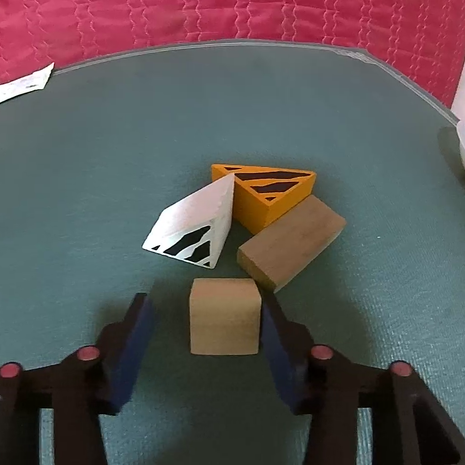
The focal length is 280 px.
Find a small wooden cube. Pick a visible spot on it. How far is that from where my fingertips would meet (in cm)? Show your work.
Where the fingertips would meet: at (206, 299), depth ~ 13.1 cm
Small wooden cube: at (224, 305), depth ~ 11.1 cm
Forward = object depth - fingertip depth = 11.1 - 13.1 = -2.0 cm
Right of the fingertips ~ 0.7 cm
Down from the fingertips ~ -0.3 cm
Straight-line distance = sqrt(forward**2 + right**2 + down**2) = sqrt((-2.0)**2 + 0.7**2 + (-0.3)**2) = 2.1 cm
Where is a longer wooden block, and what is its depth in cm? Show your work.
Position in the image: (284, 248)
Edge pixels: (274, 222), (310, 262)
Size in pixels = sqrt((310 - 274)**2 + (262 - 222)**2) = 54 px
Actual size ~ 2.7 cm
Depth = focal length * actual size / size in pixels = 280 * 2.7 / 54 = 14.0 cm
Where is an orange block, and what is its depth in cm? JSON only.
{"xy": [267, 193], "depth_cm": 13.4}
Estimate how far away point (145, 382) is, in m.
0.107
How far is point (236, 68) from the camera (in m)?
0.327
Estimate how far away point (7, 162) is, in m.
0.222
